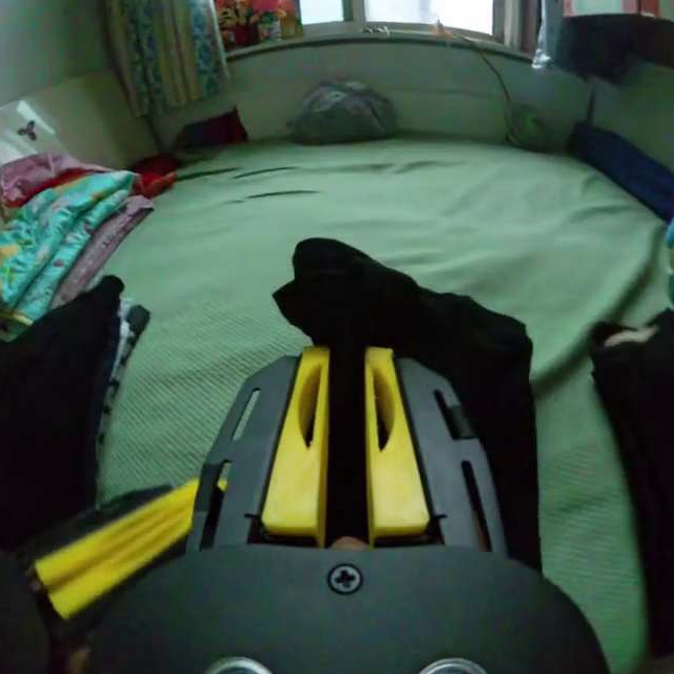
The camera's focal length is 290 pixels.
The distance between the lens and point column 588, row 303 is 38 cm.
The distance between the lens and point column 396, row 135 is 121 cm.
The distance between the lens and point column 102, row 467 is 29 cm.
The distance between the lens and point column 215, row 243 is 62 cm.
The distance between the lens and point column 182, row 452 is 30 cm.
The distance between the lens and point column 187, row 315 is 45 cm.
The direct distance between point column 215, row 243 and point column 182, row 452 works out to 48 cm.
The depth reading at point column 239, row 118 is 128 cm.
